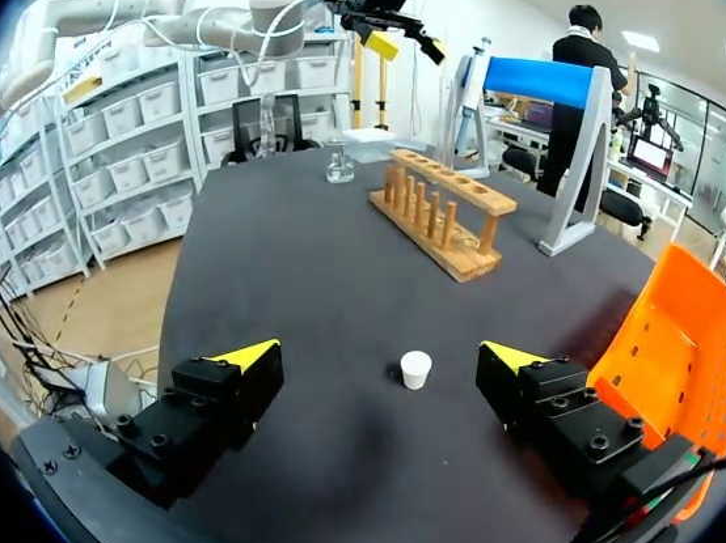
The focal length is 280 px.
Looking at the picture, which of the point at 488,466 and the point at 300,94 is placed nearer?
the point at 488,466

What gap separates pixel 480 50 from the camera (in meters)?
0.318

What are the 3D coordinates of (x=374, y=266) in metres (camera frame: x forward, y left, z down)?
(0.315, -0.013, -0.006)

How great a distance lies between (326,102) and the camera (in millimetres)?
1983

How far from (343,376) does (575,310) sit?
24.6 cm

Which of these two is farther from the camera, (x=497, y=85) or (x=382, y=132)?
(x=382, y=132)

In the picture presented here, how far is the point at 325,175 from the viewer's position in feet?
1.885

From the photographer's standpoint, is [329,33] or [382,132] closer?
[382,132]

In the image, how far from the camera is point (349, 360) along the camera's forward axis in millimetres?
217

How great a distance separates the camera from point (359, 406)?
18.4 cm

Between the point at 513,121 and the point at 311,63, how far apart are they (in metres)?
1.661

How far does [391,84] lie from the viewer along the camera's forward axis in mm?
2187

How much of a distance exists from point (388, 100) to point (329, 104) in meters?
0.636

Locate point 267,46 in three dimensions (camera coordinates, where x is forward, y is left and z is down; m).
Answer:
(0.355, 0.183, -0.400)

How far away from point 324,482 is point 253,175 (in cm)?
64.9

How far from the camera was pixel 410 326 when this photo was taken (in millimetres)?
242

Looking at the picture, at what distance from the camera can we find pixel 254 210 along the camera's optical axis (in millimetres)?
452
